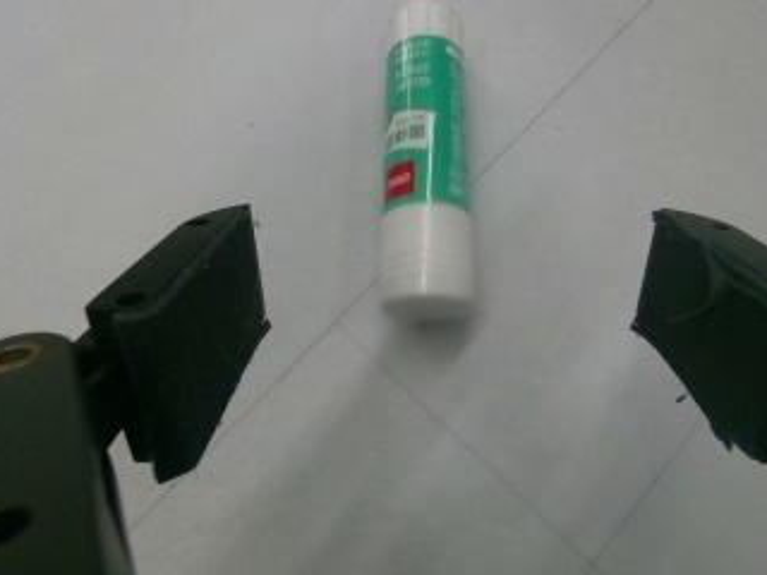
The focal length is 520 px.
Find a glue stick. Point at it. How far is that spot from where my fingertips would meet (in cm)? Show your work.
Where the fingertips would meet: pixel (440, 265), depth ≈ 10.8 cm
Glue stick: pixel (425, 154), depth ≈ 14.0 cm
Forward = object depth − fingertip depth = 14.0 − 10.8 = 3.2 cm
Right of the fingertips ≈ -0.3 cm
Down from the fingertips ≈ -3.1 cm
Total distance = √(forward² + right² + down²) = √(3.2² + (-0.3)² + (-3.1)²) = 4.5 cm
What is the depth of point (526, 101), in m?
0.17
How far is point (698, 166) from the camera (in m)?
0.16
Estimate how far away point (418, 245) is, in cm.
13.2
